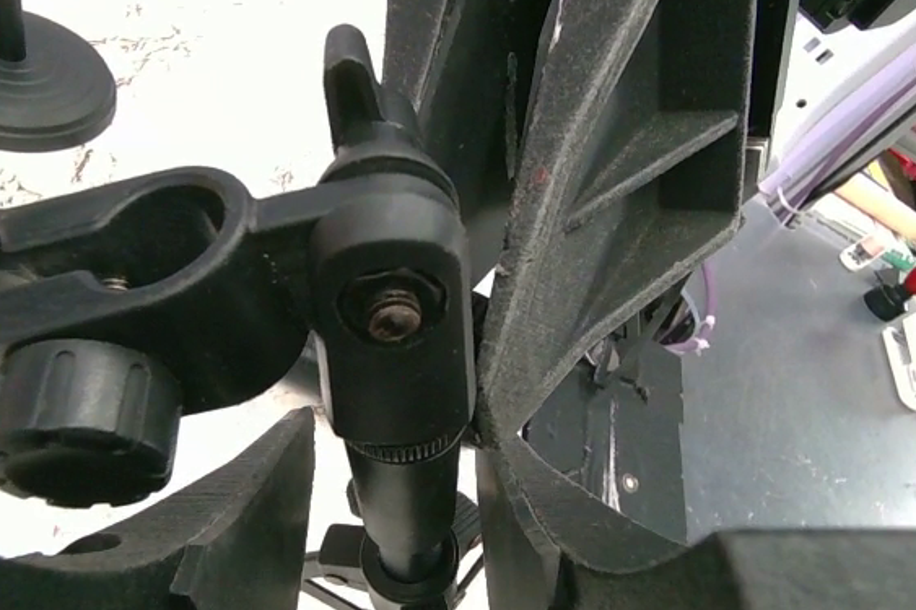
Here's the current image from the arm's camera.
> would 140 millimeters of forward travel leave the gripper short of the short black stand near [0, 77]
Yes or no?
Yes.
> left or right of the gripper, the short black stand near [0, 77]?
Left.
